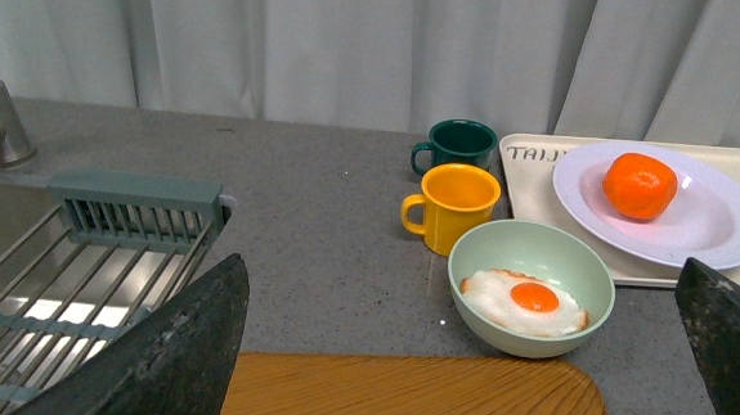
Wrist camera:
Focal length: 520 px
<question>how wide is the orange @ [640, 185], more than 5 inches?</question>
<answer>No</answer>
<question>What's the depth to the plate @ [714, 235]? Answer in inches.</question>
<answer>22.0 inches</answer>
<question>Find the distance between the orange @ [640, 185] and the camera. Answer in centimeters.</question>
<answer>54.1 centimeters</answer>
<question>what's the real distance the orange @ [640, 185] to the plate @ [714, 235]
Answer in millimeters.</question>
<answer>107 millimeters</answer>
